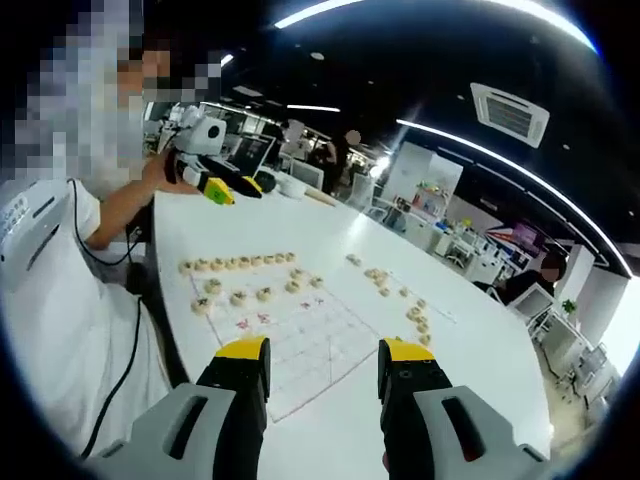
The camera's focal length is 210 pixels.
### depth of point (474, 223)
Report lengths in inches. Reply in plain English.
169.0 in from the camera.

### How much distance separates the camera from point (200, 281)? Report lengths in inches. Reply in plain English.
It's roughly 12.0 in from the lens.

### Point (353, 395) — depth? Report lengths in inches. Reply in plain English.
Somewhere near 8.7 in.

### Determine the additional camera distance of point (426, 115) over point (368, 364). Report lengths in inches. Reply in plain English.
Point (426, 115) sits 107.1 in further back.

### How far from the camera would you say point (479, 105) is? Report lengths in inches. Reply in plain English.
The camera is 61.7 in from point (479, 105).

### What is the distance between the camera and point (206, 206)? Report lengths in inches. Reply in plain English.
Depth: 23.0 in.

